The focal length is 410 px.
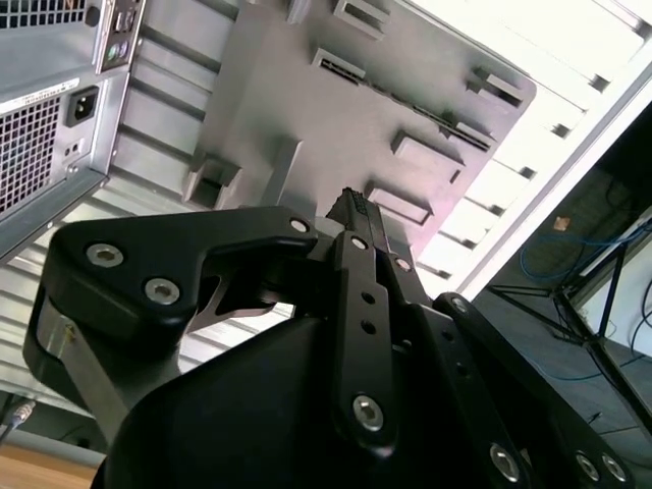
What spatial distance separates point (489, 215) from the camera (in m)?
0.35

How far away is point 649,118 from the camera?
105.1 centimetres

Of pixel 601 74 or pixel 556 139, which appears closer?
pixel 601 74

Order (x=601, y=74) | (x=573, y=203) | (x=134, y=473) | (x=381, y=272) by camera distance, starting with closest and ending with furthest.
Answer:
1. (x=134, y=473)
2. (x=381, y=272)
3. (x=601, y=74)
4. (x=573, y=203)

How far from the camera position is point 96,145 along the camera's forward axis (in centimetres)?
32.3

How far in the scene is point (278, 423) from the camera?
6.5 centimetres

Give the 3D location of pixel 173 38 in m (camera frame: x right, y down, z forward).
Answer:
(-0.110, -0.147, 0.290)

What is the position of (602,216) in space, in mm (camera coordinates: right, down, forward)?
(855, -76, 1229)

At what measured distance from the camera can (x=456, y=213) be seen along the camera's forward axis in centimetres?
35.5

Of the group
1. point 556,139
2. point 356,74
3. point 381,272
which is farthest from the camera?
point 556,139

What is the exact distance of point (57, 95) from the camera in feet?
0.72

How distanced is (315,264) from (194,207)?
274mm

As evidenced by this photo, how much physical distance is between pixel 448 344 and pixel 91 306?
0.07 metres

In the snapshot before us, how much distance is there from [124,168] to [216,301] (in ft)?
0.96

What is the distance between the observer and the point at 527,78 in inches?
11.39

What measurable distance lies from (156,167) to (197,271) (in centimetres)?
29.3

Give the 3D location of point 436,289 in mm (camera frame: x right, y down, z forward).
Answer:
(111, 48, 400)

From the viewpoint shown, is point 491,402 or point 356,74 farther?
point 356,74

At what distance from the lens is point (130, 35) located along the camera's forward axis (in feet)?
0.89

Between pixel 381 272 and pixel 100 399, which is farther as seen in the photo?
pixel 381 272

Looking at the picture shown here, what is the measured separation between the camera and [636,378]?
5.391 feet

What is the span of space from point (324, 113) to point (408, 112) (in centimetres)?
6.3

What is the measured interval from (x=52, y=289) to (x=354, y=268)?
0.07 metres
